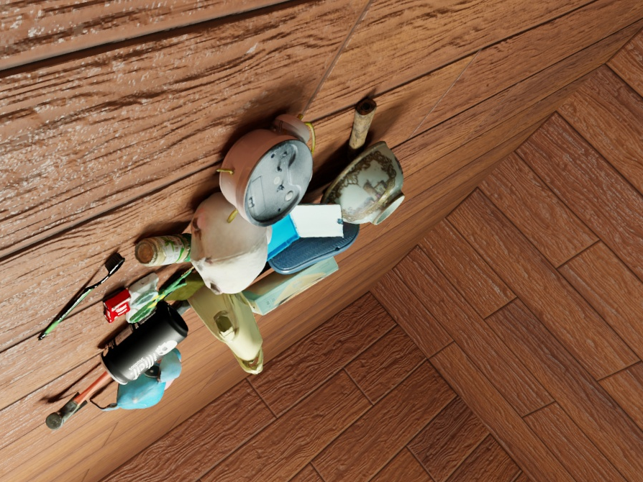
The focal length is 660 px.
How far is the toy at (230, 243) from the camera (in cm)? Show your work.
Opposite edges: (220, 192), (220, 294)
True span parallel to the image plane ~ 14.2 cm
Apparent span = 294 - 192 = 102 px
Distance = focal length * true span / apparent span = 660 * 14.2 / 102 = 91.9 cm
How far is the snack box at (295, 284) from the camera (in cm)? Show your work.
Opposite edges: (251, 307), (333, 257)
True span parallel to the image plane ~ 20.4 cm
Apparent span = sqrt((333 - 251)**2 + (307 - 257)**2) = 96 px
Distance = focal length * true span / apparent span = 660 * 20.4 / 96 = 140.2 cm
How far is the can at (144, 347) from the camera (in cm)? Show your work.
Opposite edges: (110, 374), (179, 314)
True span parallel to the image plane ~ 16.0 cm
Apparent span = sqrt((179 - 110)**2 + (374 - 314)**2) = 91 px
Distance = focal length * true span / apparent span = 660 * 16.0 / 91 = 116.0 cm
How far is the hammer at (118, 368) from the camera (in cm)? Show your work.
Opposite edges: (55, 429), (188, 303)
True span parallel to the image plane ~ 34.2 cm
Apparent span = sqrt((188 - 55)**2 + (429 - 303)**2) = 183 px
Distance = focal length * true span / apparent span = 660 * 34.2 / 183 = 123.3 cm
